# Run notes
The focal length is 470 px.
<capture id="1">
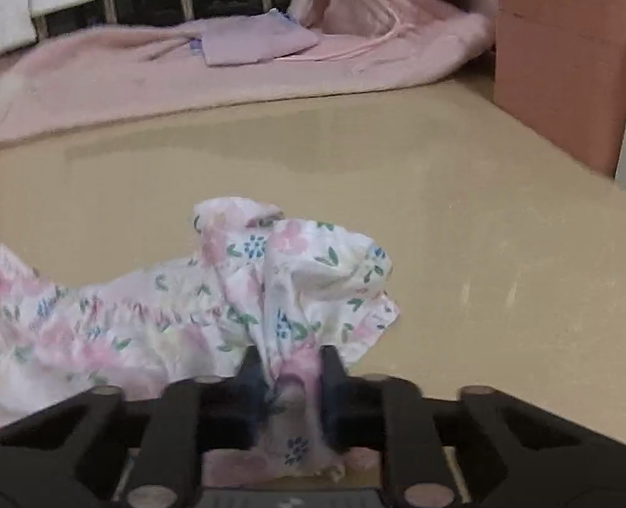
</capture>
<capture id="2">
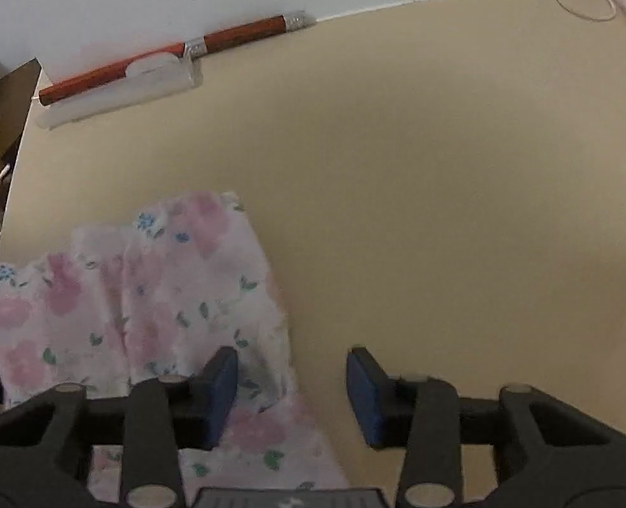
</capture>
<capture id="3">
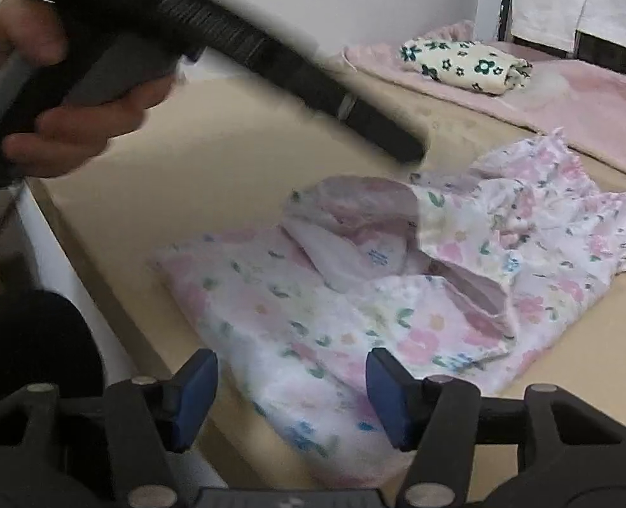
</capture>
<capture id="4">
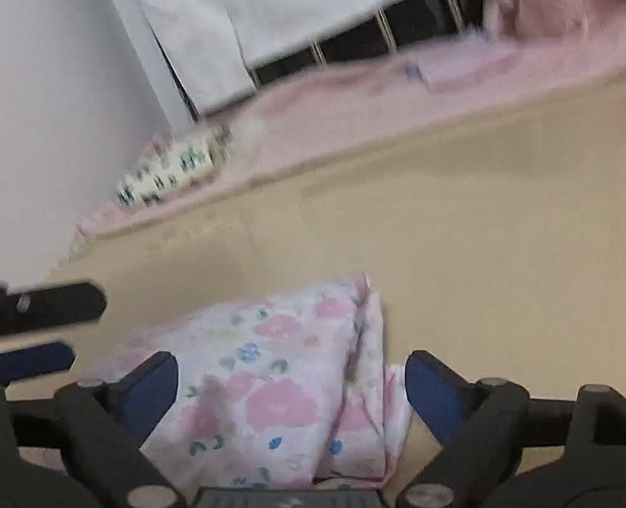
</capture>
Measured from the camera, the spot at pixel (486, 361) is 0.19 m away.
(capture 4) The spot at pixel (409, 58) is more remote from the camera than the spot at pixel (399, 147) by 0.23 m.
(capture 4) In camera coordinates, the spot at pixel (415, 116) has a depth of 0.53 m.
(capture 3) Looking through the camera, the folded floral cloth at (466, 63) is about 0.55 m away.
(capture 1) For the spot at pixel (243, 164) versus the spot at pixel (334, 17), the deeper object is the spot at pixel (334, 17).
